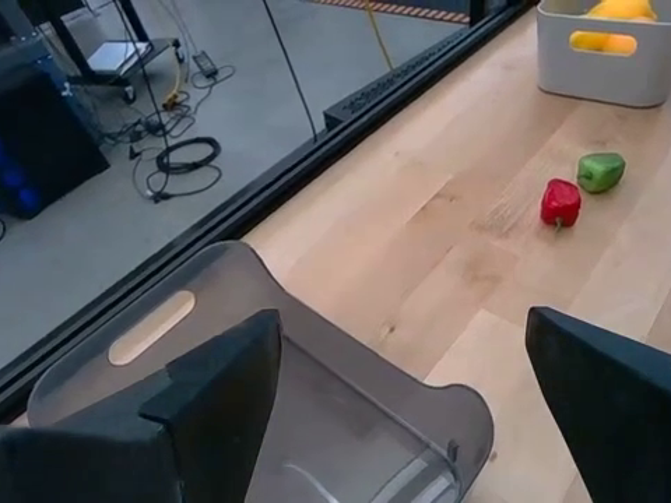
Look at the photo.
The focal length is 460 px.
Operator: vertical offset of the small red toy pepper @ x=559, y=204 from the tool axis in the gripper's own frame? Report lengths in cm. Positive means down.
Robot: +2.3
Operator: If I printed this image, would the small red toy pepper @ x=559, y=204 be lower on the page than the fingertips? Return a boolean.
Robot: False
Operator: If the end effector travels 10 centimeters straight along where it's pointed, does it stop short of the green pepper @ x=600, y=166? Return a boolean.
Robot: True
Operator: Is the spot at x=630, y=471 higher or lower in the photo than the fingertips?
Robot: Lower
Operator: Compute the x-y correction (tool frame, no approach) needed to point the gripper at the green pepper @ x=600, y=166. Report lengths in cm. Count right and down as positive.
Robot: (+17.9, -0.1)
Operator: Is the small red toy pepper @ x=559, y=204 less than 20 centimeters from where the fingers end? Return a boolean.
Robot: False
